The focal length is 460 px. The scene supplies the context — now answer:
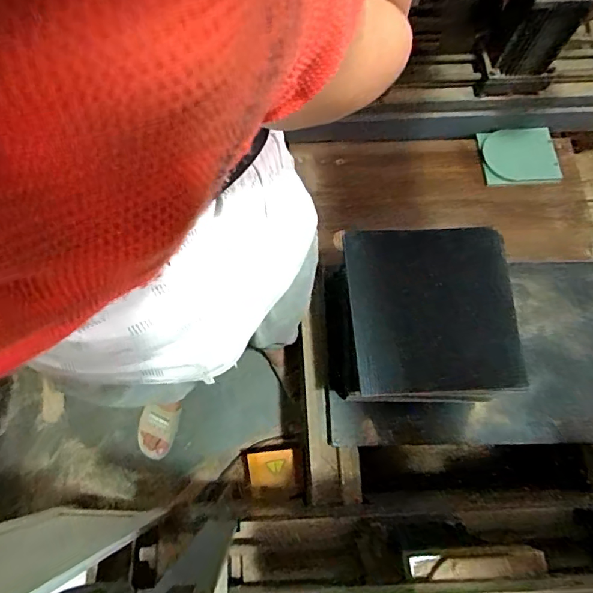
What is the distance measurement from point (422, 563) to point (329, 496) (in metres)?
0.437

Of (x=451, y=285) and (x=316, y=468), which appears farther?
(x=316, y=468)

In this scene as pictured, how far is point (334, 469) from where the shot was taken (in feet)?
3.143

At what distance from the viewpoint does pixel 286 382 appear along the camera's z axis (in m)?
1.233

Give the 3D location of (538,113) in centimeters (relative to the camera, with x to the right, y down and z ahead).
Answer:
(61.2, -46.6, 119.4)

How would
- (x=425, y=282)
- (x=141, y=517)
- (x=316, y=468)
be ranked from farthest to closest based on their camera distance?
1. (x=141, y=517)
2. (x=316, y=468)
3. (x=425, y=282)

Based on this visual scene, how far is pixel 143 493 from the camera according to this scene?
1.179 meters

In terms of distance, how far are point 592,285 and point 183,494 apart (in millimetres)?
1087

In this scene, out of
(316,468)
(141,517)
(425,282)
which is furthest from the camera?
(141,517)

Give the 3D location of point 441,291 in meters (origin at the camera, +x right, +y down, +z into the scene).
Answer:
(0.263, -0.011, 0.864)

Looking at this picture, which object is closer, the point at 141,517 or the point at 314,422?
the point at 314,422

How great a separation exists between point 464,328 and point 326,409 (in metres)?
0.326

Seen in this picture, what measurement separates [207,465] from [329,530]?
1.763ft

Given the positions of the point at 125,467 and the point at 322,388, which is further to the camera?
the point at 125,467

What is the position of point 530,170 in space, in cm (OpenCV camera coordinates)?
(54.7, -29.8, 111.0)

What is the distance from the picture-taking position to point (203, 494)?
1.175 metres

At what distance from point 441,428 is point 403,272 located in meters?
0.345

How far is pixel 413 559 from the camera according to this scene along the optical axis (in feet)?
1.732

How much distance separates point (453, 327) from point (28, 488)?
111.7 cm

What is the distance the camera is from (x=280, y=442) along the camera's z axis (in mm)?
1207

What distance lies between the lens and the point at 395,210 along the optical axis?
1.029 metres

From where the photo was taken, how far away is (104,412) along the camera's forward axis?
1.240 meters

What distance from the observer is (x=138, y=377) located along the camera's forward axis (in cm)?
41.9
